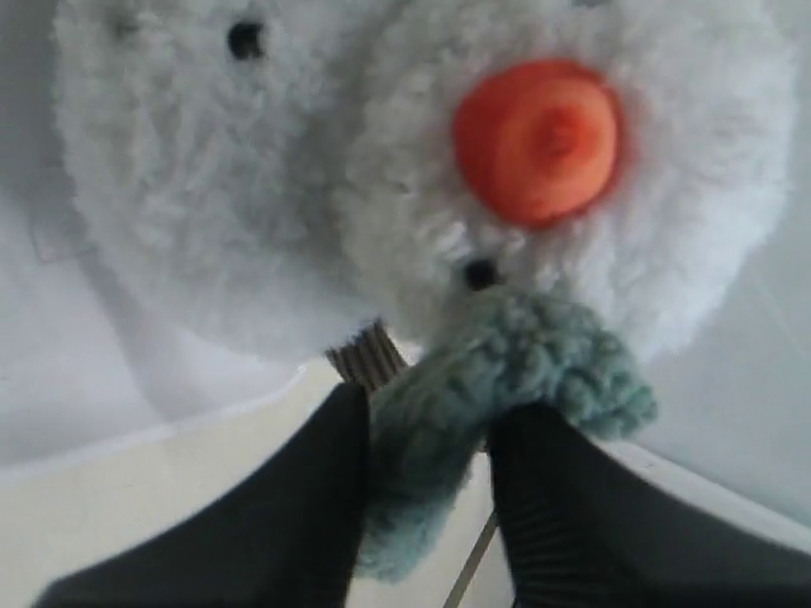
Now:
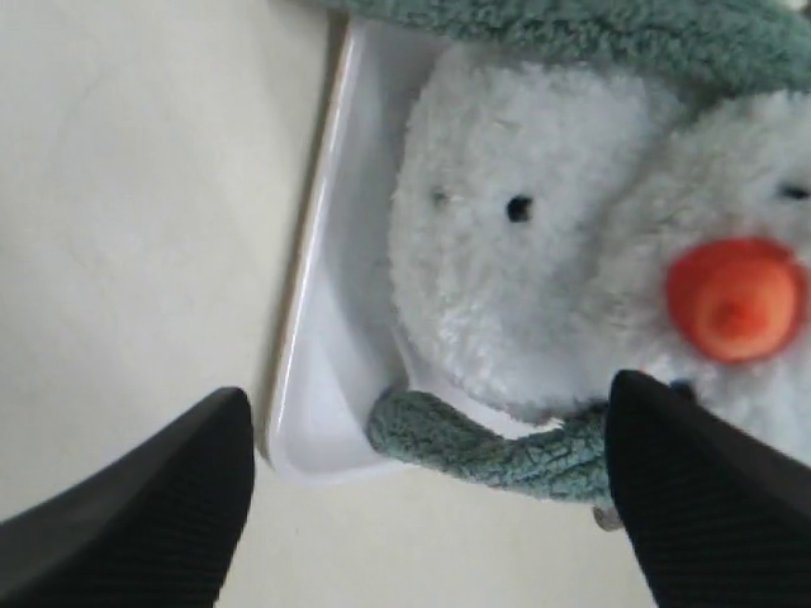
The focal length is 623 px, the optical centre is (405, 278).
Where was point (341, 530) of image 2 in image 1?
[19, 551]
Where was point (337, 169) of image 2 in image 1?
out of view
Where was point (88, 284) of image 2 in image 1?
out of view
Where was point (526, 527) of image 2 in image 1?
hidden
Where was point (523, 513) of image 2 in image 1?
hidden
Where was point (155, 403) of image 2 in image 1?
out of view
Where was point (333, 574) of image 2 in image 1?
out of view
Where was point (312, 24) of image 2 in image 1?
out of view
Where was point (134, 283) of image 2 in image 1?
out of view
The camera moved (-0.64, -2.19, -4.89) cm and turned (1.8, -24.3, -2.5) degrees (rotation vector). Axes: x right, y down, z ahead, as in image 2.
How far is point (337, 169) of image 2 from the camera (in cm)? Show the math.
In image 1: out of view, so can't triangulate
Depth ≈ 24.2 cm
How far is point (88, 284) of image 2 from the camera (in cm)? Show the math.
In image 1: out of view, so can't triangulate
Depth ≈ 20.1 cm
